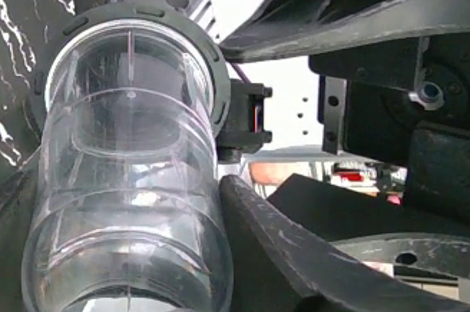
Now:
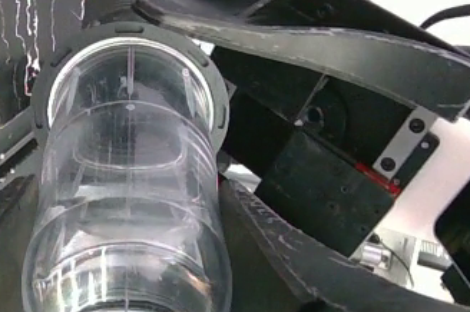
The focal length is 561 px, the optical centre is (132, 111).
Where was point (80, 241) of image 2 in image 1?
moved
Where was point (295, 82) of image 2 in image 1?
moved
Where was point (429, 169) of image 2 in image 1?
moved
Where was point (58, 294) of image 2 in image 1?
moved
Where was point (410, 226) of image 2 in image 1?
moved
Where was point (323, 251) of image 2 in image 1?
on the gripper
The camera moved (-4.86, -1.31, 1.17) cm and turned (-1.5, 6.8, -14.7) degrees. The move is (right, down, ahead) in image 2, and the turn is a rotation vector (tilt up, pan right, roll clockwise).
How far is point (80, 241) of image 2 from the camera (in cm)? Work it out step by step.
In image 1: it moved, so can't triangulate
Estimated depth ≈ 11.4 cm
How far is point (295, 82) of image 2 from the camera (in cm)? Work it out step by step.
In image 1: it moved, so can't triangulate
Estimated depth ≈ 23.6 cm
